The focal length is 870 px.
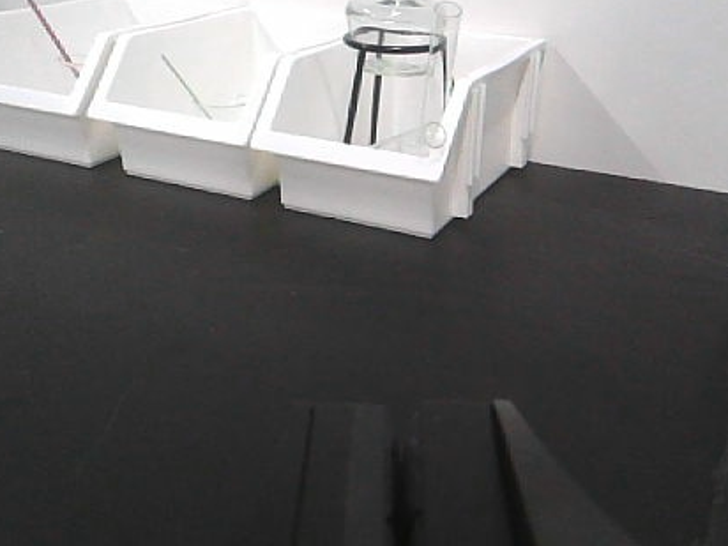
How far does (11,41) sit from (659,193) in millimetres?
593

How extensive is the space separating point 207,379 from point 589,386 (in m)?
0.203

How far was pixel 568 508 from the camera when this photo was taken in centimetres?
9.2

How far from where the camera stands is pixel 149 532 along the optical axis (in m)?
0.372

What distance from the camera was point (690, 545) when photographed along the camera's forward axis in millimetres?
360

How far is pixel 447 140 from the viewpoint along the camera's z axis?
590mm

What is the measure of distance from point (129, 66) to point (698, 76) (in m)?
0.465

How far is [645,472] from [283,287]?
25.8cm

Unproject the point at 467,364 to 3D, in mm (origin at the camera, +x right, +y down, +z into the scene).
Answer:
(57, 51, 483)

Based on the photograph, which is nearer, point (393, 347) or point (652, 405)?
point (652, 405)

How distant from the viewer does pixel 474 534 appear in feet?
0.286

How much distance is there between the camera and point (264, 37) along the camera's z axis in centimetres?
84.3

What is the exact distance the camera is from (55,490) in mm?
397

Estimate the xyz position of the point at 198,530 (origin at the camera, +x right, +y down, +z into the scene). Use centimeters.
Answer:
(-6.8, 10.7, 37.2)

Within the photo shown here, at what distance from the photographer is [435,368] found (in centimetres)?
48.0

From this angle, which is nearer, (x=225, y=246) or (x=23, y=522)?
(x=23, y=522)

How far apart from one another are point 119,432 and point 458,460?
36.1 cm

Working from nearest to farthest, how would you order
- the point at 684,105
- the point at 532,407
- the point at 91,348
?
the point at 532,407 < the point at 91,348 < the point at 684,105

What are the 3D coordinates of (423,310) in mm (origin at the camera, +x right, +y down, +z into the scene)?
(37, 23, 537)

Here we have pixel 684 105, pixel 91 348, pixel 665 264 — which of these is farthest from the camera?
pixel 684 105

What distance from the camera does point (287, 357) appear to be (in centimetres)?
49.0

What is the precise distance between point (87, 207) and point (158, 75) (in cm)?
14.2

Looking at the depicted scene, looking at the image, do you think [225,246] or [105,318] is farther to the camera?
[225,246]
